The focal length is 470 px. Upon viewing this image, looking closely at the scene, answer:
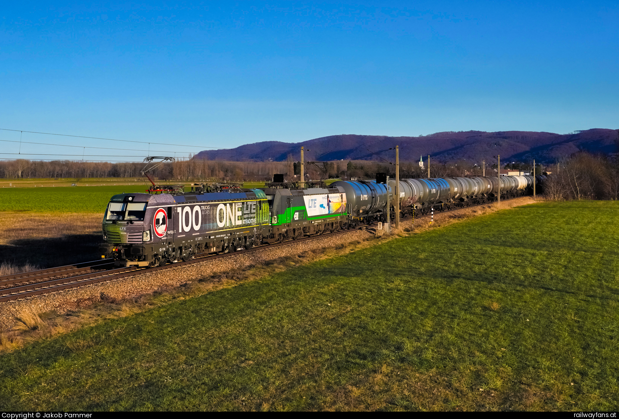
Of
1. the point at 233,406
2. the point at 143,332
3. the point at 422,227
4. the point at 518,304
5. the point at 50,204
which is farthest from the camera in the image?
the point at 50,204

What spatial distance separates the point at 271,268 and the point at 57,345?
1249cm

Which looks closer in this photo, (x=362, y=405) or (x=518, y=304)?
(x=362, y=405)

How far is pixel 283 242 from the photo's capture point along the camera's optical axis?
32.9 metres

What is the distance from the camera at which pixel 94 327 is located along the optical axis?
15047 mm

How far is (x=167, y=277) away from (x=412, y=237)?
75.2 ft

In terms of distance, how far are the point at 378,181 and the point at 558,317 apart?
26.5m

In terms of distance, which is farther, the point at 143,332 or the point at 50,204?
the point at 50,204

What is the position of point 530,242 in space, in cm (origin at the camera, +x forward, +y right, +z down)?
(3562, 1663, 246)

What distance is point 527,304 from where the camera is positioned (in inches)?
698

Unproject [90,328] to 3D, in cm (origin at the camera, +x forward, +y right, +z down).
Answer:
(1490, -689, 376)

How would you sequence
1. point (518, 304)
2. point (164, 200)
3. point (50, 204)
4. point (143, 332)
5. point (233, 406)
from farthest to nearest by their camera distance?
point (50, 204) → point (164, 200) → point (518, 304) → point (143, 332) → point (233, 406)

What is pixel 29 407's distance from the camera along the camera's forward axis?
378 inches

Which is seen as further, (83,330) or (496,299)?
(496,299)

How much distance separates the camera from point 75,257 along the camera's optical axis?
95.6ft

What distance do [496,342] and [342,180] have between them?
28552 mm

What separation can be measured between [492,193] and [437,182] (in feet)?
80.9

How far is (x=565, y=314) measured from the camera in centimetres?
1648

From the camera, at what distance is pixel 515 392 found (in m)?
10.3

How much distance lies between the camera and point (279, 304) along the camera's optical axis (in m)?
17.6

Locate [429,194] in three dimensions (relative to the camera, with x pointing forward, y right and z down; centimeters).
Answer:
(5394, 1368, -167)

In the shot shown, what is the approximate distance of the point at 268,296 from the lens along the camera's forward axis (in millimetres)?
18875

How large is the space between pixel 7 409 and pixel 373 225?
117 ft
